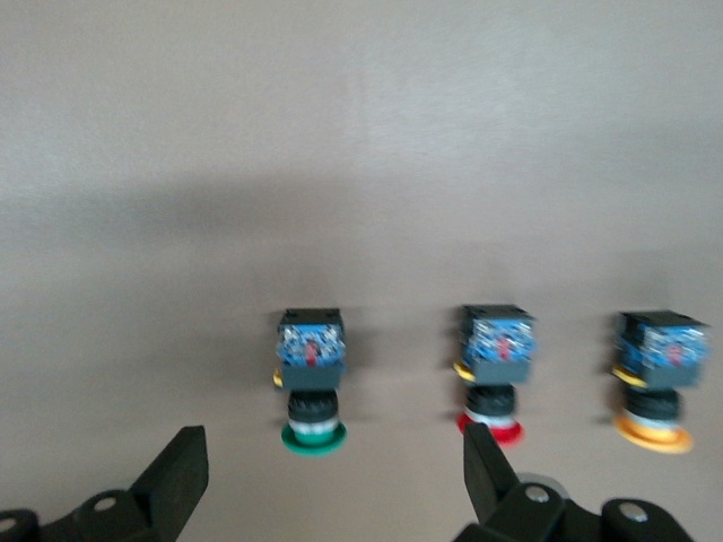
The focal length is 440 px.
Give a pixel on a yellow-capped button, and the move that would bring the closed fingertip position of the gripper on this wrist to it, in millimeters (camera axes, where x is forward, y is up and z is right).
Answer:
(653,434), offset (93, -36, 183)

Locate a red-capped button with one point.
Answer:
(493, 422)

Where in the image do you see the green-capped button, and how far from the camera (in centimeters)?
(313, 434), 24.5 centimeters

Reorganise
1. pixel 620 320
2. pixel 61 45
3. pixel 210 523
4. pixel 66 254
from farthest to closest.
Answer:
pixel 210 523, pixel 620 320, pixel 66 254, pixel 61 45

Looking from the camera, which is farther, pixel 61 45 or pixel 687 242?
pixel 687 242

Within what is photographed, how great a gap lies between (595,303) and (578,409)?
0.238ft

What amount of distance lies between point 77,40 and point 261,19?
3.60 inches

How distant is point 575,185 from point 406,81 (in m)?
0.110

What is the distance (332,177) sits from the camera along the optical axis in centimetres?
23.7

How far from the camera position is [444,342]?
0.265 m

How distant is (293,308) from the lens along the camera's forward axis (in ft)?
0.836

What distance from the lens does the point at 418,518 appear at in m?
0.297

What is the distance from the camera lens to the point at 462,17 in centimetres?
21.9

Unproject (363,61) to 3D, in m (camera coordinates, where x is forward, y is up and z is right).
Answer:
(0.222, 0.108, 0.000)

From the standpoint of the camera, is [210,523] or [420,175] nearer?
[420,175]

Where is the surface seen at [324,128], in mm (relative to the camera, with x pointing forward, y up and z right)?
(230, 76, -21)

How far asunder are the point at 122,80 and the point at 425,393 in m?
0.242

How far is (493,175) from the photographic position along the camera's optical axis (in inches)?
9.45

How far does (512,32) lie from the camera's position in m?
0.221

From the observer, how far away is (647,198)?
24.7 cm
